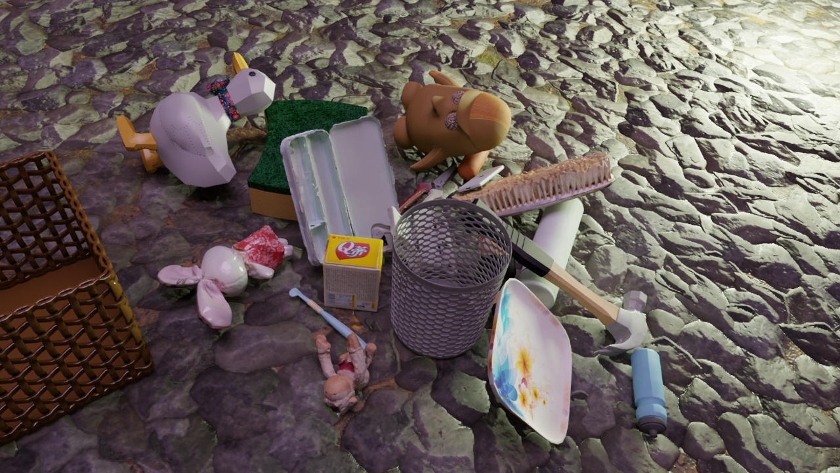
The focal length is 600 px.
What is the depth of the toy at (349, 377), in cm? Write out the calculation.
Opposite edges: (355, 333), (355, 411)
Physical size across the view ≈ 10.5 cm
Size in pixels = 411 - 333 = 78 px
Distance = focal length * physical size / size in pixels = 600 * 10.5 / 78 = 80.8 cm
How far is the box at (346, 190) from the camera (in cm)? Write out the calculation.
Opposite edges: (288, 136), (322, 263)
Physical size across the view ≈ 21.1 cm
Size in pixels = sqrt((322 - 288)^2 + (263 - 136)^2) = 131 px
Distance = focal length * physical size / size in pixels = 600 * 21.1 / 131 = 96.6 cm
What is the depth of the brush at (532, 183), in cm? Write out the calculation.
Opposite edges: (453, 198), (607, 156)
Physical size across the view ≈ 27.3 cm
Size in pixels = sqrt((607 - 453)^2 + (198 - 156)^2) = 160 px
Distance = focal length * physical size / size in pixels = 600 * 27.3 / 160 = 102.4 cm
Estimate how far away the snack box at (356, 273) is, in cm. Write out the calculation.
Opposite edges: (352, 236), (352, 309)
Physical size across the view ≈ 11.0 cm
Size in pixels = 309 - 236 = 73 px
Distance = focal length * physical size / size in pixels = 600 * 11.0 / 73 = 90.4 cm
